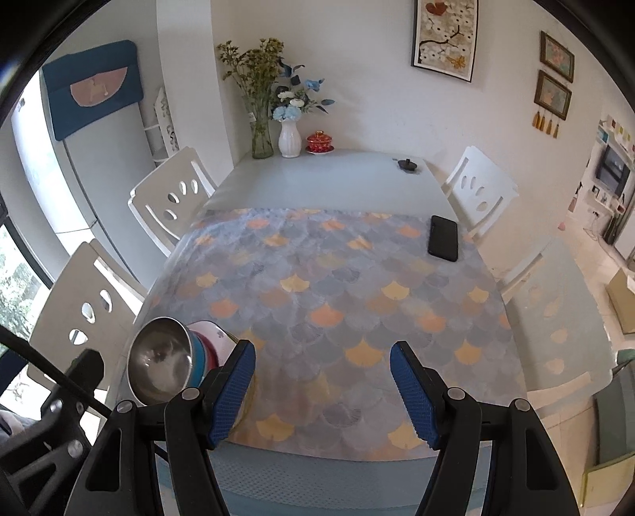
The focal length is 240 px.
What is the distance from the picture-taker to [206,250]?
540 millimetres

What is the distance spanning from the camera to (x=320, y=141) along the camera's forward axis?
0.843m

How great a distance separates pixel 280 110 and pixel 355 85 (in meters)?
0.308

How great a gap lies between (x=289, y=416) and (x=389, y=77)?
3.565 feet

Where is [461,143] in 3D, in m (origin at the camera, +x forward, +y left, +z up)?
(0.820, -0.627, 0.614)

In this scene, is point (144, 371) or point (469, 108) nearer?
point (144, 371)

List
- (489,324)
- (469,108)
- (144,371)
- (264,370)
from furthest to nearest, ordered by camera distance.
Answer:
1. (469,108)
2. (489,324)
3. (264,370)
4. (144,371)

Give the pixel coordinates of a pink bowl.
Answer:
(212, 337)

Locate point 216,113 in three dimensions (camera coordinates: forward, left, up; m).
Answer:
(0.673, 0.374, 0.613)

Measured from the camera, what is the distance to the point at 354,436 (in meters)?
0.292

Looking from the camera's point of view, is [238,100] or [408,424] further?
[238,100]

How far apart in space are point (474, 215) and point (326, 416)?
73.3 centimetres

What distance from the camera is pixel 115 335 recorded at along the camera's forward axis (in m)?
0.427

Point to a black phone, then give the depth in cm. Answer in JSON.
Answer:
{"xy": [443, 237], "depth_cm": 54.8}

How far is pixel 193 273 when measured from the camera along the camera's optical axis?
492 millimetres

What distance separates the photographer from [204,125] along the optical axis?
27.82 inches

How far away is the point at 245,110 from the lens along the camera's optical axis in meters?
0.781

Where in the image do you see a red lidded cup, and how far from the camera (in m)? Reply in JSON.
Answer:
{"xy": [320, 142], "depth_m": 0.843}

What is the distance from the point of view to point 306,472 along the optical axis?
0.259m

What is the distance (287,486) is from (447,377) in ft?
0.966
